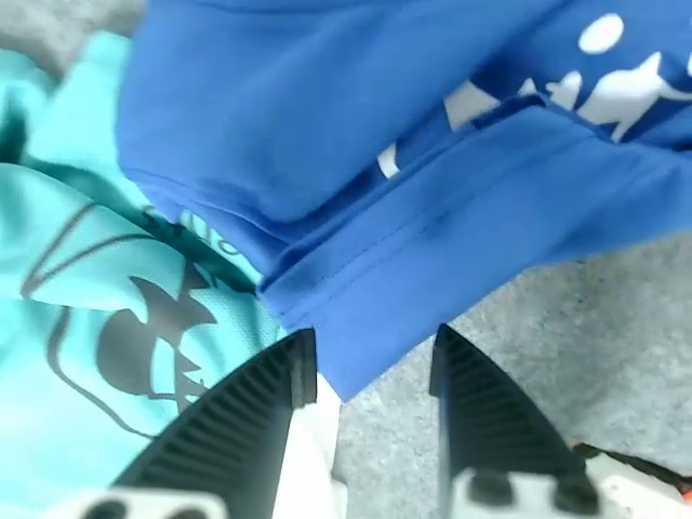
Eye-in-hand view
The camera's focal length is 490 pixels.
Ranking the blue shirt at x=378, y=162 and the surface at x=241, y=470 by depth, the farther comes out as the blue shirt at x=378, y=162.
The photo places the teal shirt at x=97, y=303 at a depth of 6.6 inches.
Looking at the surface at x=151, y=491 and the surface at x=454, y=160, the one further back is the surface at x=454, y=160.
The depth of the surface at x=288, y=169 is 5.6 inches.
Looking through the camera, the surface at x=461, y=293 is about 6.2 inches away.
